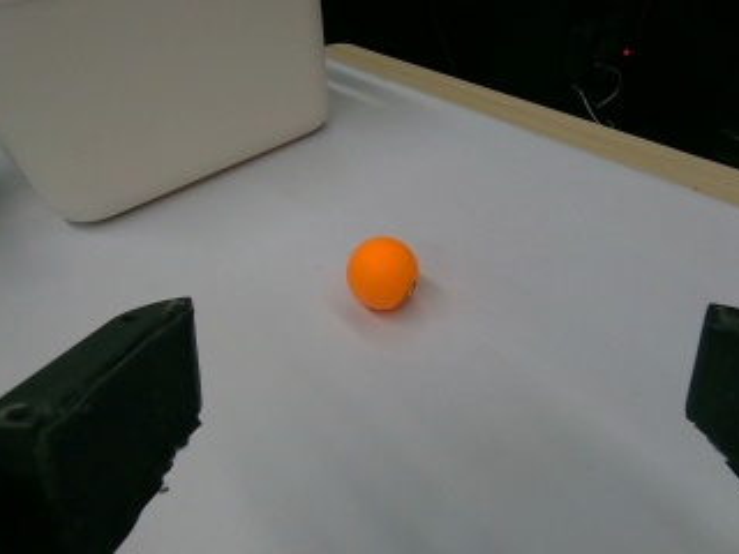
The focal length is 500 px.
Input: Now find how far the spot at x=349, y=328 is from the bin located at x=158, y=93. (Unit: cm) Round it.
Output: ~21 centimeters
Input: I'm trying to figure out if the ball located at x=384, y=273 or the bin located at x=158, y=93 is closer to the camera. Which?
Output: The ball, I think.
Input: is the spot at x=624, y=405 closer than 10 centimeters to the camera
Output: no
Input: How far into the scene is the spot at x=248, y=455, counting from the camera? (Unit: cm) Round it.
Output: It's about 22 centimeters away.
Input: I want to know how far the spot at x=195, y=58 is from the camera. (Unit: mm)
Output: About 347 millimeters.
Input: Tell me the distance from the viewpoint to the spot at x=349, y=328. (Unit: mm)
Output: Maybe 277 millimeters.
